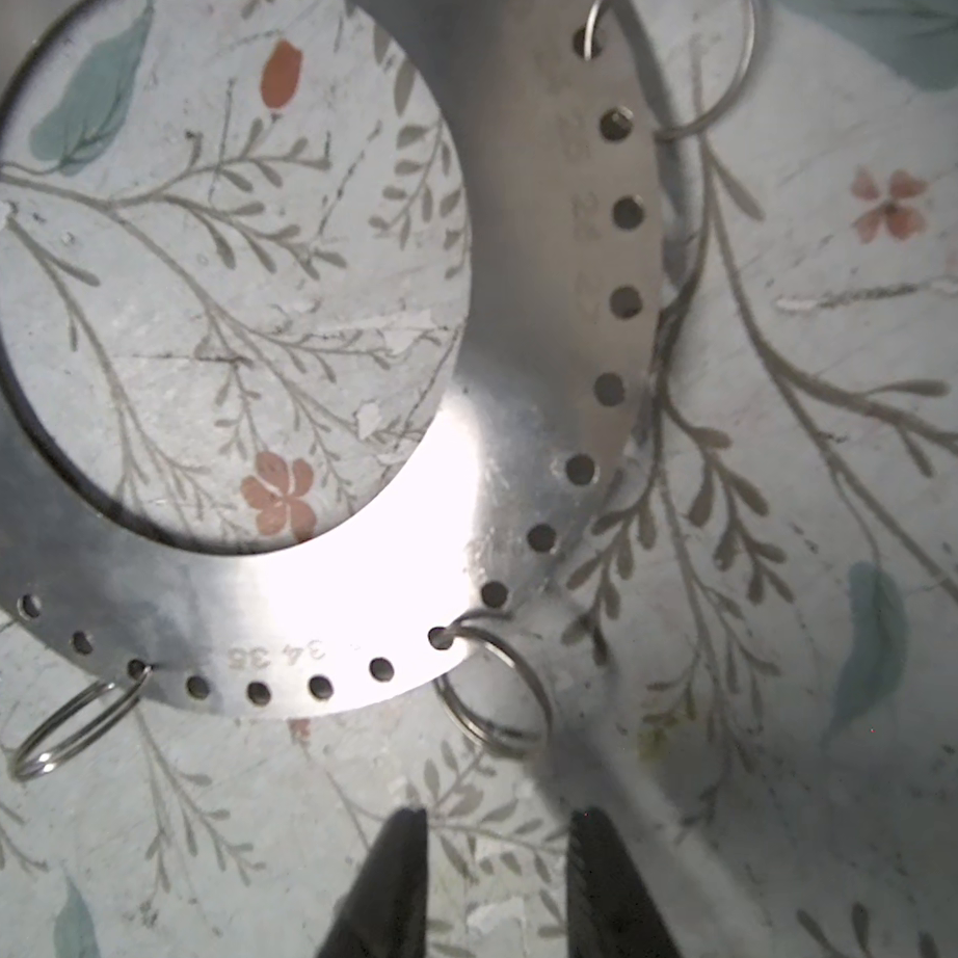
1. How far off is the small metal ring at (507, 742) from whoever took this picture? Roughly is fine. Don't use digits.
One hundred seventeen millimetres.
